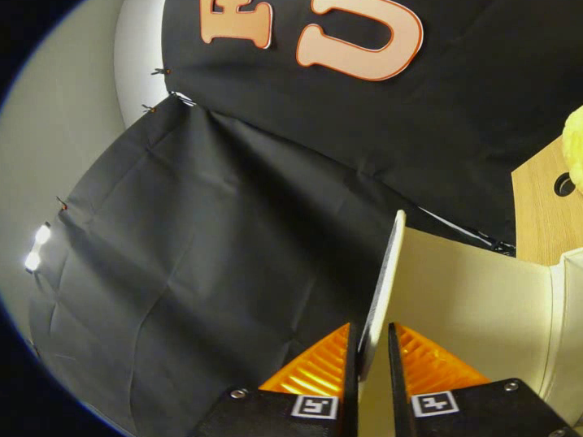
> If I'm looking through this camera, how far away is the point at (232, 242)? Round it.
0.77 meters
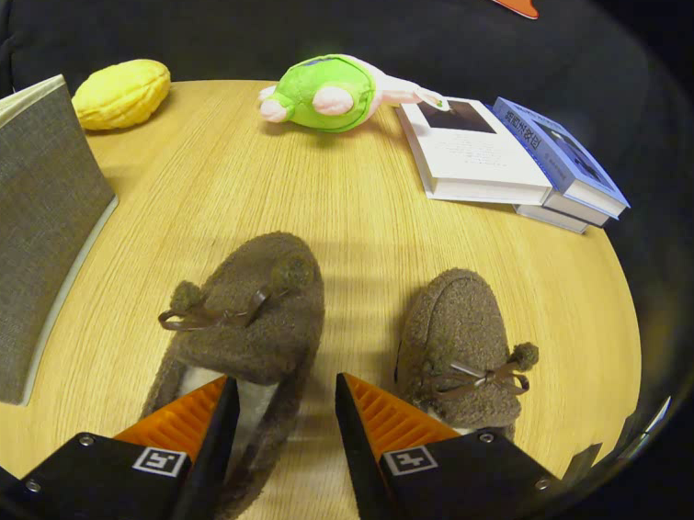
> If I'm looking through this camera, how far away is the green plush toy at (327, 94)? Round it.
0.28 meters
